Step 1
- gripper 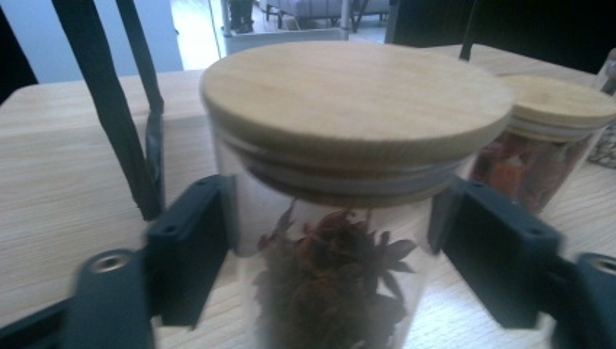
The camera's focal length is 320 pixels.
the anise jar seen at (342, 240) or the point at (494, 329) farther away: the point at (494, 329)
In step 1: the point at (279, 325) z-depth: 3.2 in
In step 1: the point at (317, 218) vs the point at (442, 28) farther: the point at (442, 28)
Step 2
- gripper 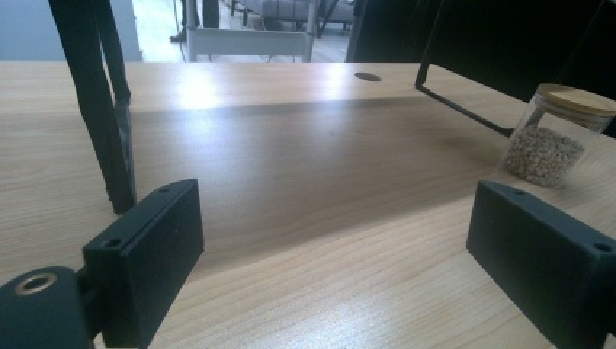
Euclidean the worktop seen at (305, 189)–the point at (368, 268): 3.6 in
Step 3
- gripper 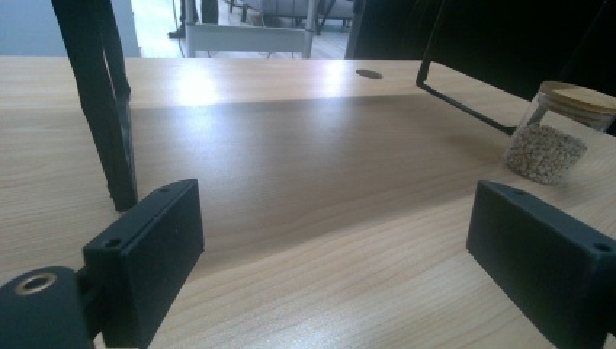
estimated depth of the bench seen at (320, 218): 9.5 in
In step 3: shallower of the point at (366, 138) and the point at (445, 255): the point at (445, 255)
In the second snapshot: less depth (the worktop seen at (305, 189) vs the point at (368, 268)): the point at (368, 268)
